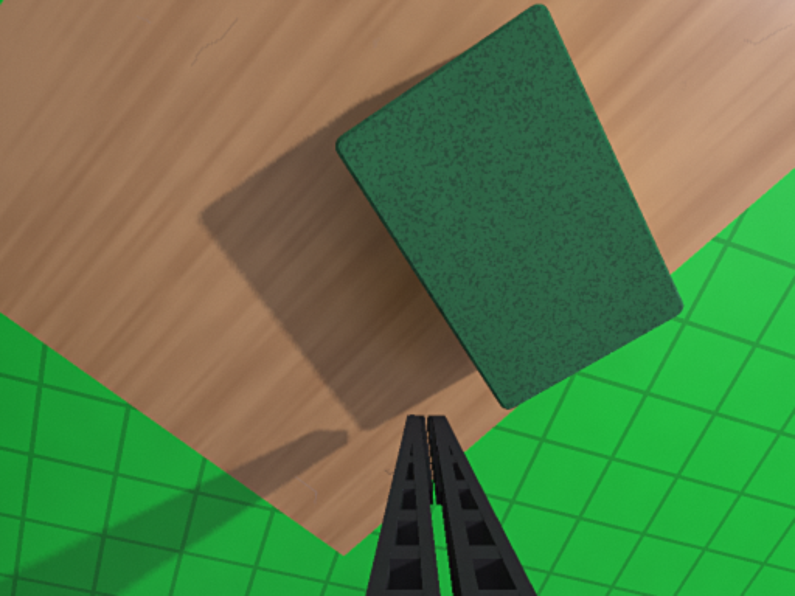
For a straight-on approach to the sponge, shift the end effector 2 cm to the right and 7 cm up.
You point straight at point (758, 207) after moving 11 cm to the right and 7 cm up.
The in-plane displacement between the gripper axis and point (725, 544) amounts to 14 cm to the right and 8 cm down.
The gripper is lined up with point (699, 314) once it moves 10 cm to the right and 3 cm up.
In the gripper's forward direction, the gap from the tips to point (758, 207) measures 3 cm.
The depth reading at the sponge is 13 cm.
